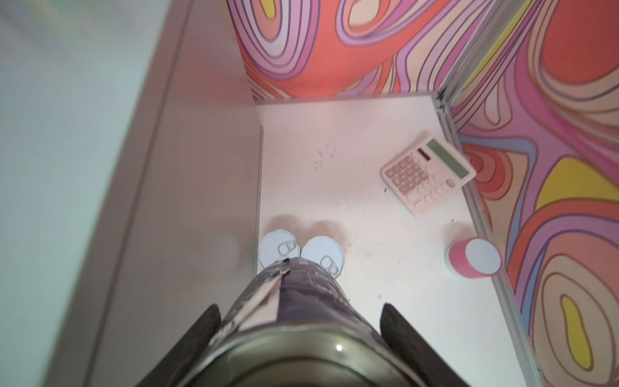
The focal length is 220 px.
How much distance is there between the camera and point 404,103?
1.875 ft

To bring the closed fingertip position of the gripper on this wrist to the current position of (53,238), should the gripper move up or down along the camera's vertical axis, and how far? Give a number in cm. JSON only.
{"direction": "up", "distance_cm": 3.0}

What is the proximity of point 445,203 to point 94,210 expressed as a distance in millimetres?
547

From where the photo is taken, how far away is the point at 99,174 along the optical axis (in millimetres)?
116

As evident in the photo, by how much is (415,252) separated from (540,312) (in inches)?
8.52

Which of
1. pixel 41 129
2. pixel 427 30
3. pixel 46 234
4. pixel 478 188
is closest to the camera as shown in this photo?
pixel 46 234

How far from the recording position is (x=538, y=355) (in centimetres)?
38.4

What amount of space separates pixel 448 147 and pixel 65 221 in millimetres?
576

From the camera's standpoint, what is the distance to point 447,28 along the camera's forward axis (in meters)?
0.471

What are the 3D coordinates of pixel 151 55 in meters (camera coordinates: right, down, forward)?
(-0.101, -0.089, 0.150)

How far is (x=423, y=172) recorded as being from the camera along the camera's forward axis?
0.466 metres

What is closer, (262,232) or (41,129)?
(41,129)

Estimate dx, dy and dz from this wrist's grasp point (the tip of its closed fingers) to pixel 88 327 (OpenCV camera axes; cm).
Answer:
(-9.4, 0.7, 0.5)

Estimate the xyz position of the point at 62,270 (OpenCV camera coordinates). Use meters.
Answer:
(-0.106, 0.033, 0.098)

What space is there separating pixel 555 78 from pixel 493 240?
0.290 meters

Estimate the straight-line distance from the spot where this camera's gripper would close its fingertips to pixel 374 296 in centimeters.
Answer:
36.3

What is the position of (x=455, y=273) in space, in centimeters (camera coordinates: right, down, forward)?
(29.5, 14.1, 40.3)

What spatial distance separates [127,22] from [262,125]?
404 mm

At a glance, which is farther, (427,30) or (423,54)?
(423,54)

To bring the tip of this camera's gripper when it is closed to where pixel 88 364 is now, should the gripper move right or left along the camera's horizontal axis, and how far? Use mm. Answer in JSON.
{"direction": "left", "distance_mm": 93}

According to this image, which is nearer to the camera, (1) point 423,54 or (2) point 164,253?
(2) point 164,253

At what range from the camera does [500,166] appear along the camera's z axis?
1.483 feet

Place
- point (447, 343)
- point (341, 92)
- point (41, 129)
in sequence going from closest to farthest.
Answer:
point (41, 129) < point (447, 343) < point (341, 92)

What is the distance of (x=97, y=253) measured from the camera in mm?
106

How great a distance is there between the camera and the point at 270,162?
20.65 inches

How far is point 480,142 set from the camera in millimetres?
507

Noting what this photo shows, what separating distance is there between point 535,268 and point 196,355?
0.562 meters
